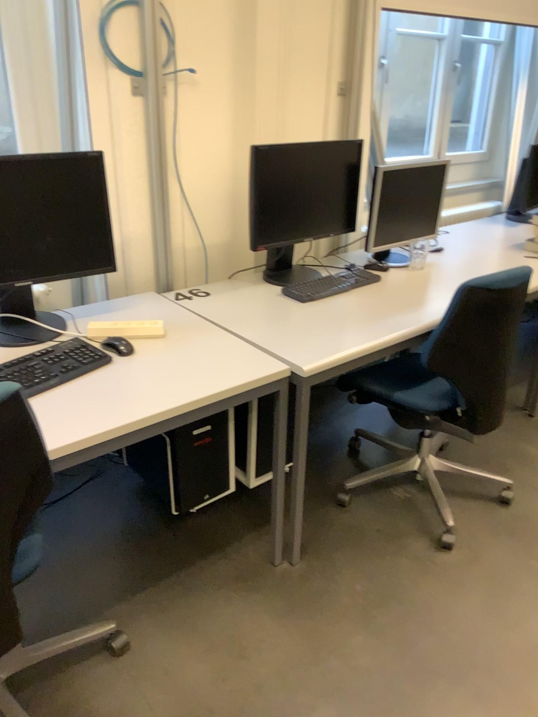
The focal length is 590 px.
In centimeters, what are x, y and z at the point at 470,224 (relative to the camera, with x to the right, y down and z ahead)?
(121, -75, 353)

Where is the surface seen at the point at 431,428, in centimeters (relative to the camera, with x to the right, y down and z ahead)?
(61, 29, 222)

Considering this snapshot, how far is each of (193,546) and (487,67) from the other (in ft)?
12.1

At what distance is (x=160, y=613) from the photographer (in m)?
1.77

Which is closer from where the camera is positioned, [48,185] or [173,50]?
[48,185]

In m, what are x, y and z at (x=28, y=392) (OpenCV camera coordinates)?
(-0.59, 0.10, 1.47)

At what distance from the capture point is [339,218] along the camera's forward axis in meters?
2.39

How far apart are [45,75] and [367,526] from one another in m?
2.12

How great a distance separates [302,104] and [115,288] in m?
1.09

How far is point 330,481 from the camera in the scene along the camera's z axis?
7.72 ft

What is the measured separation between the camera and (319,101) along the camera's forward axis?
2.54 meters

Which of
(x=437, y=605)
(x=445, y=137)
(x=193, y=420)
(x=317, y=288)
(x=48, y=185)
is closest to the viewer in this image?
(x=193, y=420)

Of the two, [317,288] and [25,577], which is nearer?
[25,577]

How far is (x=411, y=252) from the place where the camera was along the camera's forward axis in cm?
277

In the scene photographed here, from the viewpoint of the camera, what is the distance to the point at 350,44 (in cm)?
251

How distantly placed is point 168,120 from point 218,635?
5.59ft

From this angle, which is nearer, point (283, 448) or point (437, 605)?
point (437, 605)

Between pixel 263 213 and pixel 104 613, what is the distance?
4.63 ft

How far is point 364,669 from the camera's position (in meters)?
1.62

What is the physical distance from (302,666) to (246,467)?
0.66 meters

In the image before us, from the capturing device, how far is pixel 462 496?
7.68 ft

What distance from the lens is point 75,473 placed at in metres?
2.35

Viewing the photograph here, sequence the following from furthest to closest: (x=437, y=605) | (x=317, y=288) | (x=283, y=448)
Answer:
(x=317, y=288) > (x=283, y=448) > (x=437, y=605)
